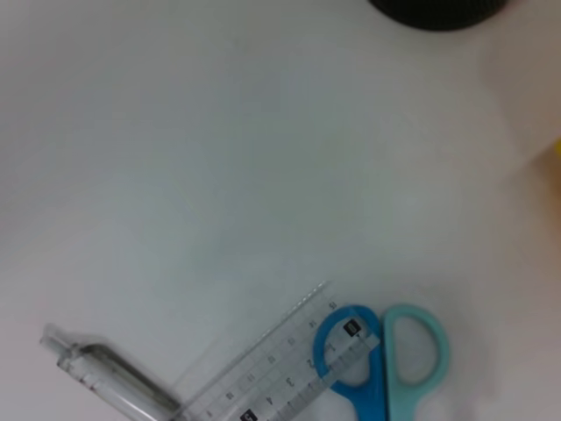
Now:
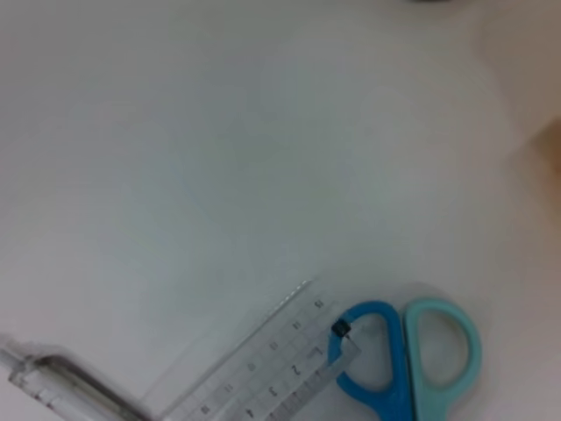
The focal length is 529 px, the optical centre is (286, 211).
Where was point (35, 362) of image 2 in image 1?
[80, 350]
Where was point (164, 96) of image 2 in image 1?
[197, 115]
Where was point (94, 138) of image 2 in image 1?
[134, 151]
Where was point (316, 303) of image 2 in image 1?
[330, 304]
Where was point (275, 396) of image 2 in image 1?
[292, 386]
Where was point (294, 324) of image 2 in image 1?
[311, 323]
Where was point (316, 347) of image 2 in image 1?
[330, 344]
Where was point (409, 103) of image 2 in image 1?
[419, 125]
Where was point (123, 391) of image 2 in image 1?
[156, 378]
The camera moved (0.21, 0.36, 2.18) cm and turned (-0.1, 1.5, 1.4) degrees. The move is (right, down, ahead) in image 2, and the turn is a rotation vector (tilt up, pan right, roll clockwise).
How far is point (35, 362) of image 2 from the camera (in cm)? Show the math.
Same point in image 1: (80, 350)
Lens distortion: small
With the camera's turn undone = (80, 350) rotated by (0.1, -1.5, -1.4) degrees = (67, 356)
Parallax in x = 67 - 35 = 32 px
Pixels from centre = 67 - 286 = -219 px
Depth = (focal length × move right - pixels from centre × move ahead) / parallax = (529 × 0.21 - (-219) × 2.18) / 32 = (111.09 - (-477.42)) / 32 = 588.51 / 32 = 18.4 cm
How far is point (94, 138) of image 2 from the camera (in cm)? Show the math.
Same point in image 1: (134, 151)
Lens distortion: small
With the camera's turn undone = (134, 151) rotated by (0.1, -1.5, -1.4) degrees = (117, 154)
Parallax in x = 117 - 94 = 23 px
Pixels from centre = 117 - 286 = -169 px
Depth = (focal length × move right - pixels from centre × move ahead) / parallax = (529 × 0.21 - (-169) × 2.18) / 23 = (111.09 - (-368.42)) / 23 = 479.51 / 23 = 20.8 cm
